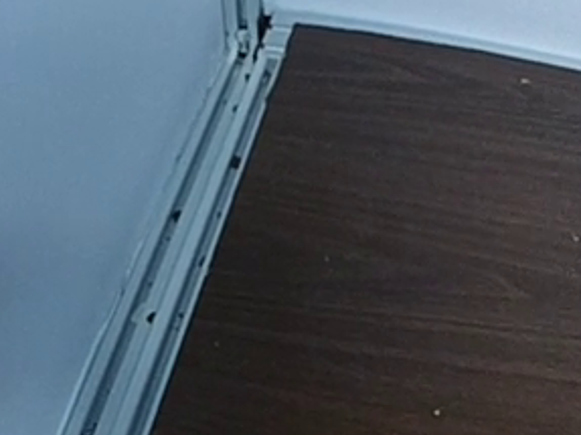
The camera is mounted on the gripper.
Looking at this photo, what's the depth of the surface at (219,433)?
Options: 35.3 cm | 16.4 cm
Answer:
35.3 cm
Depth-wise, the surface at (575,185) or the surface at (276,71): which comes first?
Options: the surface at (575,185) | the surface at (276,71)
Answer:
the surface at (575,185)
What's the length of the vector from the surface at (276,71) to the surface at (409,221)?
Options: 8.8 cm | 17.8 cm
Answer:
17.8 cm
Which object, the surface at (452,17) or the surface at (405,255), has more distance to the camera?
Options: the surface at (452,17) | the surface at (405,255)
Answer:
the surface at (452,17)
